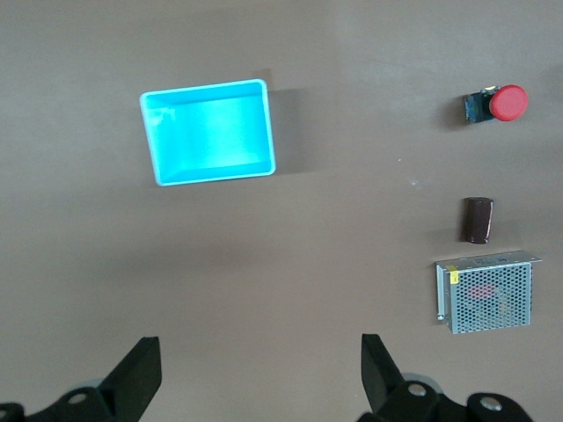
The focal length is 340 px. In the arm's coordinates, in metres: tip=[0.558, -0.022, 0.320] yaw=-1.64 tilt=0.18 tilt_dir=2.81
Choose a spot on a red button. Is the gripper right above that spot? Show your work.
Red button: at (507, 102)
Where the gripper would land: (287, 198)
Error right in the image ~ 0.248 m
Error up in the image ~ 0.121 m
Image right, in the arm's axes = (cos(yaw), sin(yaw)) = (cos(-1.64), sin(-1.64)) = (-0.069, -0.998)
Image up, in the arm's axes = (-sin(yaw), cos(yaw)) = (0.998, -0.069)
Move = error right * image right + error up * image up = 0.248 * (-0.069, -0.998) + 0.121 * (0.998, -0.069) = (0.104, -0.256) m
Goal = tip + move = (0.558, -0.022) + (0.104, -0.256) = (0.662, -0.278) m
Distance to move = sqrt(0.104**2 + (-0.256)**2) = 0.276 m
Lined up (within 0.02 m)? 0.276 >= 0.02, so no
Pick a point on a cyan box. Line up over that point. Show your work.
Cyan box: at (208, 133)
Where the gripper would land: (287, 198)
Error right in the image ~ -0.106 m
Error up in the image ~ 0.092 m
Image right, in the arm's axes = (cos(yaw), sin(yaw)) = (cos(-1.64), sin(-1.64)) = (-0.069, -0.998)
Image up, in the arm's axes = (-sin(yaw), cos(yaw)) = (0.998, -0.069)
Move = error right * image right + error up * image up = -0.106 * (-0.069, -0.998) + 0.092 * (0.998, -0.069) = (0.099, 0.099) m
Goal = tip + move = (0.558, -0.022) + (0.099, 0.099) = (0.657, 0.077) m
Distance to move = sqrt(0.099**2 + 0.099**2) = 0.140 m
Lined up to begin with (within 0.02 m)? 0.140 >= 0.02, so no
